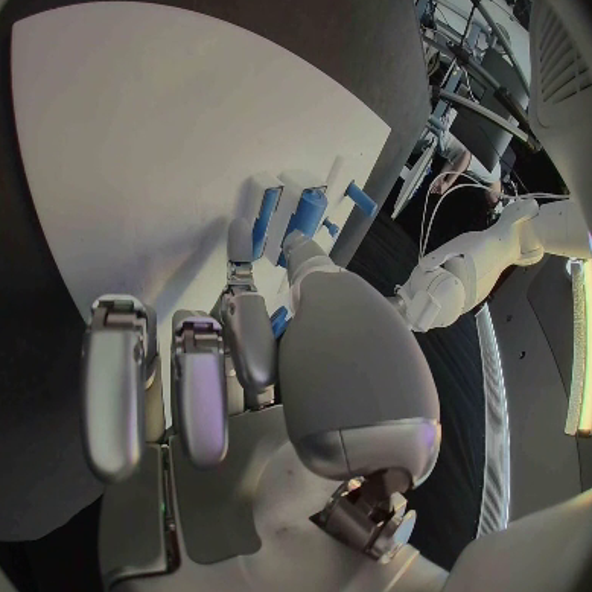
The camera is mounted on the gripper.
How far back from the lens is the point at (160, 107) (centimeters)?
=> 5.4
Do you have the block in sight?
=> Yes
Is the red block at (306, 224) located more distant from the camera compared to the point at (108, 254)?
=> Not visible
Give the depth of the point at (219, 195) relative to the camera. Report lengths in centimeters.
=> 10.7
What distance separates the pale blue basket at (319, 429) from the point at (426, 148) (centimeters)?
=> Can't see any pale blue basket
